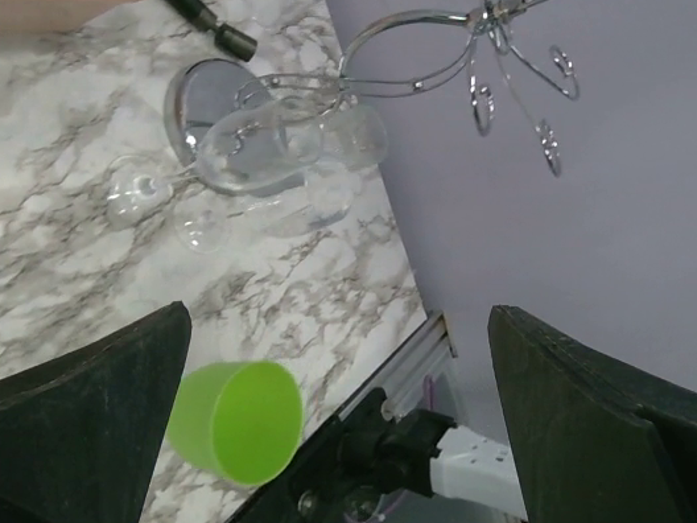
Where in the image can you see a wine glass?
[262, 152]

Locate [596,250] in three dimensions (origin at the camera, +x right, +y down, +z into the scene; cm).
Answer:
(32.9, -1.5, 67.5)

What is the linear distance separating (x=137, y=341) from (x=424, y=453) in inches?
19.26

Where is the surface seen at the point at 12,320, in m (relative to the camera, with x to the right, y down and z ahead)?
(-0.256, 0.045, 0.399)

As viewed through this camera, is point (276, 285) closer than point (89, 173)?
No

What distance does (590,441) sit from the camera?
85mm

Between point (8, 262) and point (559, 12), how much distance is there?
0.623 meters

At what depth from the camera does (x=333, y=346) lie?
67.2cm

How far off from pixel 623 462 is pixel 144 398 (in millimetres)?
97

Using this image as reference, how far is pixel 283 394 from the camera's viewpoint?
39.5 cm

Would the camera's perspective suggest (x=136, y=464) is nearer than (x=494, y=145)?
Yes

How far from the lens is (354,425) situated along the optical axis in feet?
2.208

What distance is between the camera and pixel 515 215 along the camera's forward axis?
0.721m

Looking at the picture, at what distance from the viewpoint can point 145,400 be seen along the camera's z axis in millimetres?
119

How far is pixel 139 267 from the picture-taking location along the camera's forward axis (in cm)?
48.2

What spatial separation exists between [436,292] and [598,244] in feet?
0.879

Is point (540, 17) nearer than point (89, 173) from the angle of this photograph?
No

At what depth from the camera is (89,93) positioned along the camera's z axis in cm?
46.1
